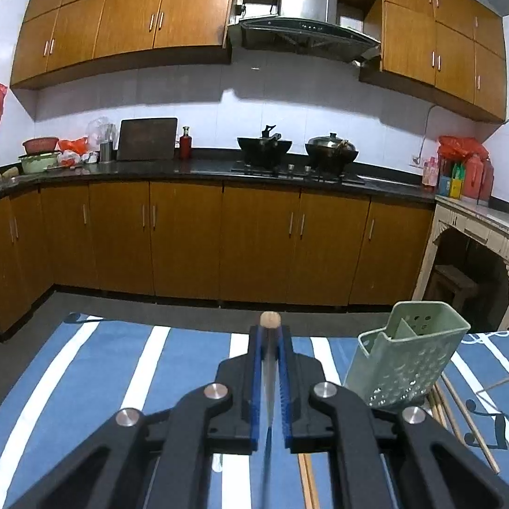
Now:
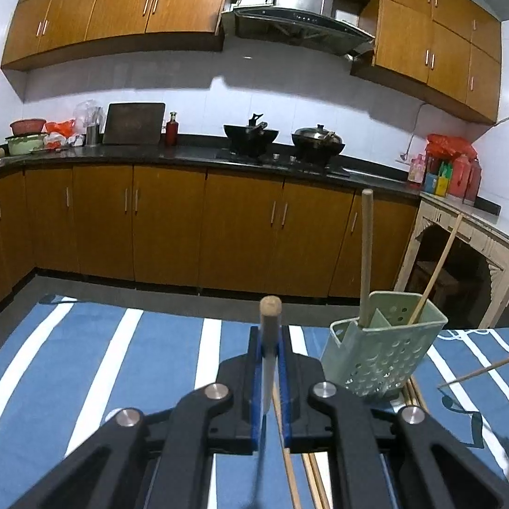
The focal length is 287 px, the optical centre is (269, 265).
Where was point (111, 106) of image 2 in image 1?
[123, 122]
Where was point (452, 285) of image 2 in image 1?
[470, 288]
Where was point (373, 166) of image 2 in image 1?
[387, 171]
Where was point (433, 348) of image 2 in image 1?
[456, 354]
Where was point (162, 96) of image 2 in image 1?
[173, 111]
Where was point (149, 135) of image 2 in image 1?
[164, 150]
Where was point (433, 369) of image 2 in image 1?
[457, 375]
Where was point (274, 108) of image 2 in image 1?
[285, 118]
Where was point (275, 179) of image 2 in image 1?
[291, 189]
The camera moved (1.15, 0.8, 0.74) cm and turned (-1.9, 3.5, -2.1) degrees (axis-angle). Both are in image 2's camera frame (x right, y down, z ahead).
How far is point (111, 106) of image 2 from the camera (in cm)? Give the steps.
Match in image 1: (123, 122)
Lens distortion: too large to triangulate
Depth by eye ≈ 149.3 cm
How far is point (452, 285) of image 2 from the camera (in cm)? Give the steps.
Match in image 1: (470, 288)
Lens distortion: too large to triangulate
Depth by eye ≈ 119.4 cm
